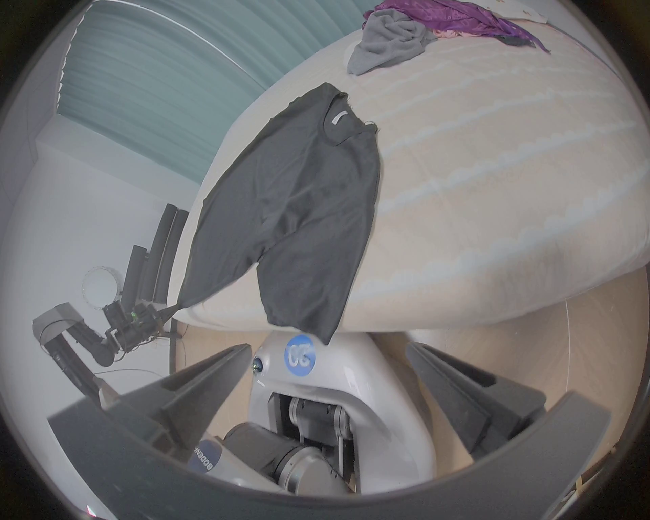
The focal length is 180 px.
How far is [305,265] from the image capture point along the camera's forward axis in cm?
19.8

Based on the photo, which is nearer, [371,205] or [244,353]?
[244,353]

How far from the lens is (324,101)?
0.297 meters

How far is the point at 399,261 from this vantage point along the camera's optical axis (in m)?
0.144

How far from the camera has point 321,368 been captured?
1.059 ft

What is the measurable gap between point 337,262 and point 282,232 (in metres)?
0.106

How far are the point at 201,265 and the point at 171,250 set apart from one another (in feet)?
6.573

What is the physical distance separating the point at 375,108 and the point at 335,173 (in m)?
0.140

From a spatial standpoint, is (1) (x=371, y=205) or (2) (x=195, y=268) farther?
(2) (x=195, y=268)

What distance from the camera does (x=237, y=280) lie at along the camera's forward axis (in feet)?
0.935

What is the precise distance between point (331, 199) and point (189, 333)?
2133mm

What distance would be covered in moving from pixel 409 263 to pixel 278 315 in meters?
0.159

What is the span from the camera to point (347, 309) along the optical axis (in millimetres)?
169

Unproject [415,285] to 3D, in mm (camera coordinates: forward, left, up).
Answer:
(135, -75, -21)

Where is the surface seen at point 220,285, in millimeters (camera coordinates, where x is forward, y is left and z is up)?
(318, 210, -51)

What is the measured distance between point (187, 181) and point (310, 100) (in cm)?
257.1

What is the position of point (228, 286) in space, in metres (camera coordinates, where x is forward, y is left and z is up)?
(0.300, 0.180, -0.049)

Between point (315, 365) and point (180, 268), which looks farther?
point (180, 268)

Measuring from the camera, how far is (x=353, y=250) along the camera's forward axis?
170 mm

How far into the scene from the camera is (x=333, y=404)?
29.8 cm

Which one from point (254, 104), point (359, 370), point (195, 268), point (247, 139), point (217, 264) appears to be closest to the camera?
point (359, 370)

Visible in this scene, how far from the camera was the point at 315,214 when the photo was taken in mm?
217

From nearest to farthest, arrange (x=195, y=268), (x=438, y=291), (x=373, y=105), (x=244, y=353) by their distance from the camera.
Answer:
(x=244, y=353) < (x=438, y=291) < (x=373, y=105) < (x=195, y=268)
